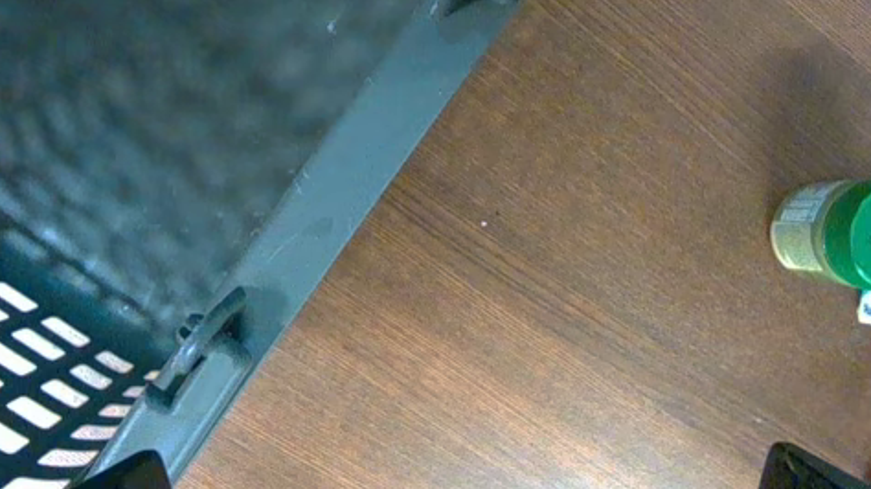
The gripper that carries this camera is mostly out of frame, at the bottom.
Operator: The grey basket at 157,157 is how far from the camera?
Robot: About 359 millimetres
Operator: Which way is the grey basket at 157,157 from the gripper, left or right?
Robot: Left
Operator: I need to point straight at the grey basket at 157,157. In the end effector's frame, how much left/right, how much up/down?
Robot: Left by 190 millimetres, then down by 25 millimetres
